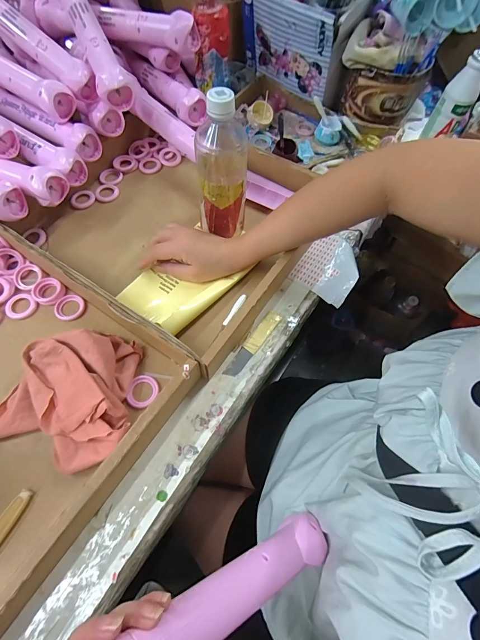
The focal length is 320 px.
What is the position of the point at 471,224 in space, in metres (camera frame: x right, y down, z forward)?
(0.181, -0.075, 0.252)

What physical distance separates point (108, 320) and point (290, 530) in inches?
12.56

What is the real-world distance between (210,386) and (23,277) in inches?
11.73

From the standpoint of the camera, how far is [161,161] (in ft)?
1.83

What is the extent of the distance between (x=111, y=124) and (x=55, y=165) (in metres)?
0.12

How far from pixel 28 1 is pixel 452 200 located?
0.67m

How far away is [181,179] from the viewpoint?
0.55 metres

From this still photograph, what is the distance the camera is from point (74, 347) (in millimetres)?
357

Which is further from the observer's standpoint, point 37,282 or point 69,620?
point 37,282

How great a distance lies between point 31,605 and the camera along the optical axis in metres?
0.29

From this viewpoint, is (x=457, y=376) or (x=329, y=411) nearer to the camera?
(x=457, y=376)

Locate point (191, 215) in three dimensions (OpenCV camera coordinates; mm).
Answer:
(-77, -165, 512)

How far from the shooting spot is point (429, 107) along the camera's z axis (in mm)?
655

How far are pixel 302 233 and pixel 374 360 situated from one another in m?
0.95

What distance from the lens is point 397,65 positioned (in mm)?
497

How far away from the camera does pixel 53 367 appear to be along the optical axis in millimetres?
350

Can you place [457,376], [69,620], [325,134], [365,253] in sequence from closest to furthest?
[457,376]
[69,620]
[325,134]
[365,253]

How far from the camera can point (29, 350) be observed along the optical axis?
1.180 ft

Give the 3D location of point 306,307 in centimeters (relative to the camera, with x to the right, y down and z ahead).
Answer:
(9.2, -1.7, 44.7)

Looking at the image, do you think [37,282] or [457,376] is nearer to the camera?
[457,376]

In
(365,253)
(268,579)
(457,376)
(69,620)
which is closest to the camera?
(457,376)

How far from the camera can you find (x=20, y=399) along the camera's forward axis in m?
0.36
